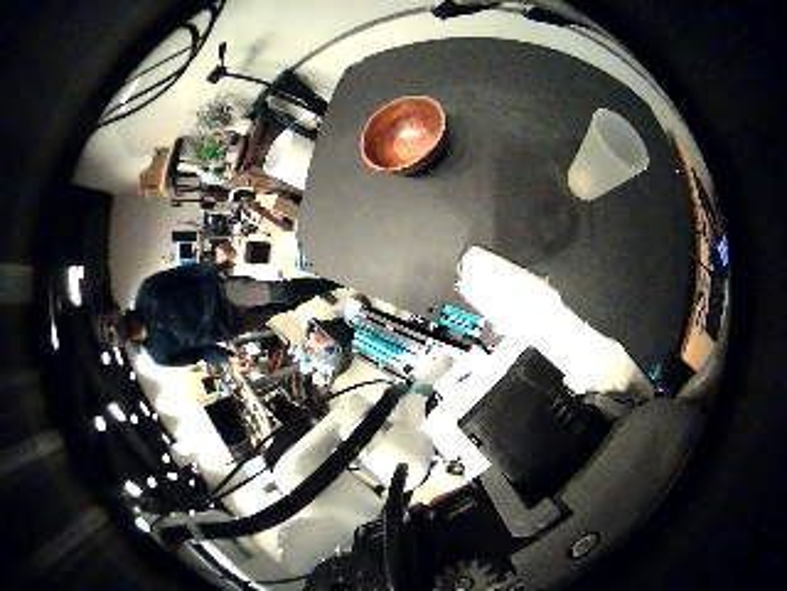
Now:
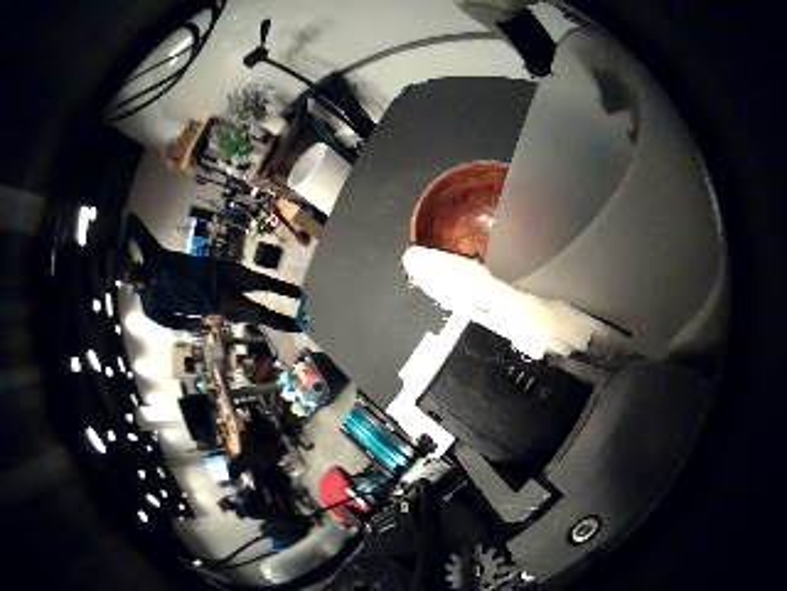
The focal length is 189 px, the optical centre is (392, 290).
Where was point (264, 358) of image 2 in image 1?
[277, 350]
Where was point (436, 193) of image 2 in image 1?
[372, 127]
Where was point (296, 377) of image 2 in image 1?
[309, 348]
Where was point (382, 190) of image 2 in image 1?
[342, 144]
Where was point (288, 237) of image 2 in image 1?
[273, 229]
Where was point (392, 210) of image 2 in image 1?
[351, 154]
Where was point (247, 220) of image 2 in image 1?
[228, 229]
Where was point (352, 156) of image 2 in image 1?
[314, 135]
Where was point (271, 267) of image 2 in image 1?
[262, 261]
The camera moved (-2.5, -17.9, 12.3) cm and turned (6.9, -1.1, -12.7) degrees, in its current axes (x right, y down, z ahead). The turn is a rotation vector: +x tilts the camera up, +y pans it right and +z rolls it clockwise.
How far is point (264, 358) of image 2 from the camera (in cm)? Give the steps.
Same point in image 1: (277, 350)
Lens distortion: too large to triangulate
Estimated depth ≈ 212.6 cm
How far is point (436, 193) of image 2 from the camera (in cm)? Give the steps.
Same point in image 1: (372, 127)
Lens distortion: too large to triangulate
Estimated depth ≈ 25.2 cm
